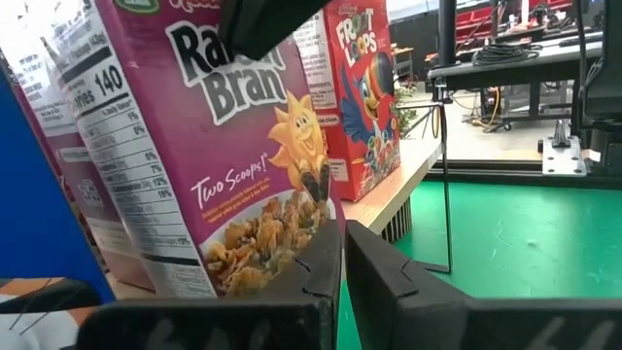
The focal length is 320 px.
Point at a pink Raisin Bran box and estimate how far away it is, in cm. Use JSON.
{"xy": [197, 120], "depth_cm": 9.1}
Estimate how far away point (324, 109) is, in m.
0.179
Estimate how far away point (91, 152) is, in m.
0.098
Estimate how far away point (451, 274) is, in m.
0.328
